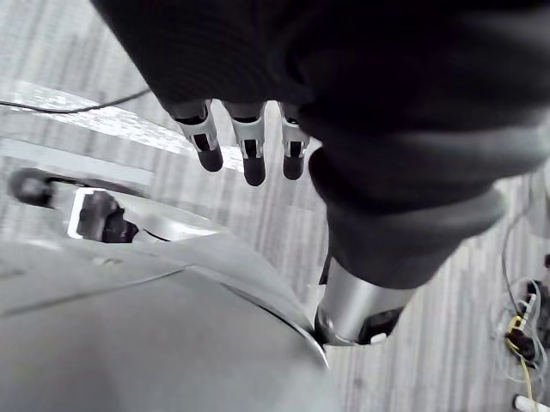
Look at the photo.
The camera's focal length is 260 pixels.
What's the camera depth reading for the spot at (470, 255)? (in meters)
0.898 m
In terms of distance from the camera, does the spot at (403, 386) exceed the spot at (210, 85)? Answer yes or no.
Yes
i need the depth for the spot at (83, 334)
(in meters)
0.113 m
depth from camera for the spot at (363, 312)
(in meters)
0.123 m
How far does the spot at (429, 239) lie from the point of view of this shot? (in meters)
0.081 m
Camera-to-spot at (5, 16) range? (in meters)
0.479 m
